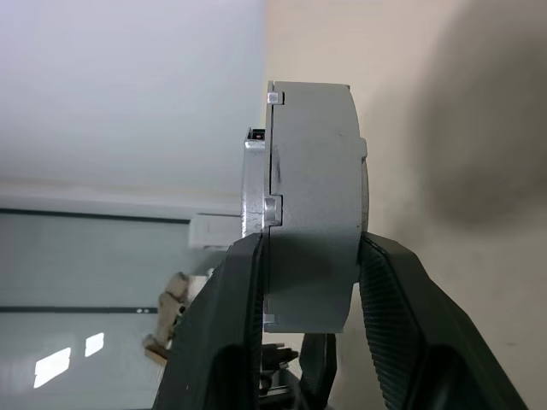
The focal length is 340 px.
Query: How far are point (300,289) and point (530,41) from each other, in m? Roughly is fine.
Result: It comes to 0.12 m.
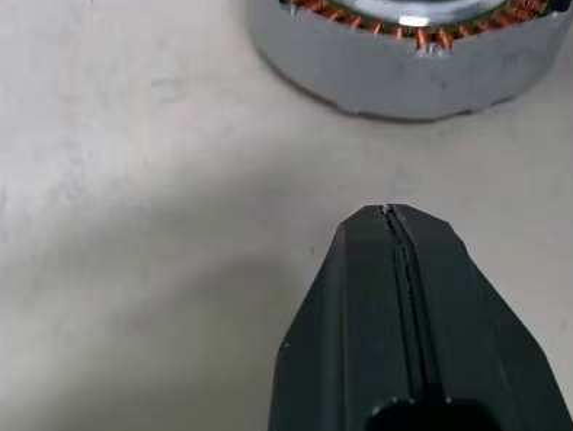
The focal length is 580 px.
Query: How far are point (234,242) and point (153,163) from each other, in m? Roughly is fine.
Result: It comes to 0.03 m.
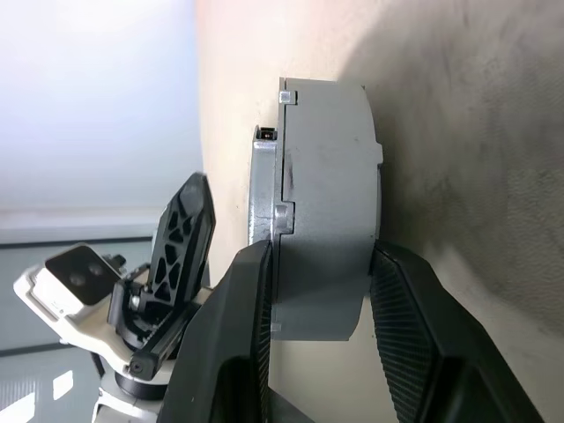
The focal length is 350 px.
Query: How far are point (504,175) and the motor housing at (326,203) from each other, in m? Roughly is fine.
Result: It comes to 0.04 m.
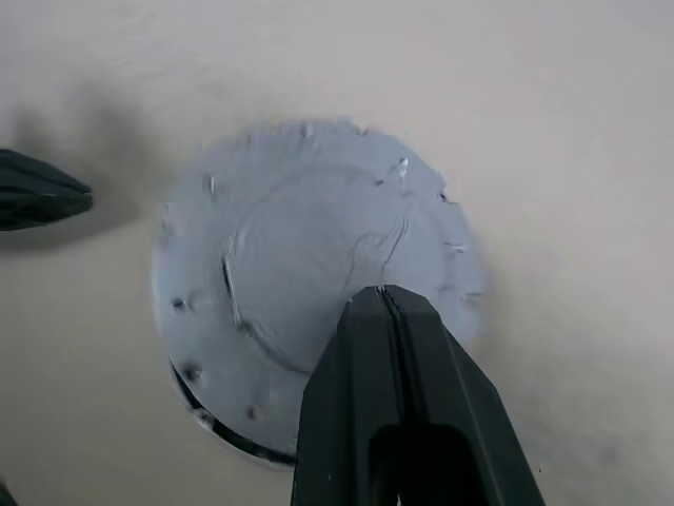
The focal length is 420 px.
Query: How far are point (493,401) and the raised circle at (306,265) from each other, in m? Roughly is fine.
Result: It comes to 0.05 m.
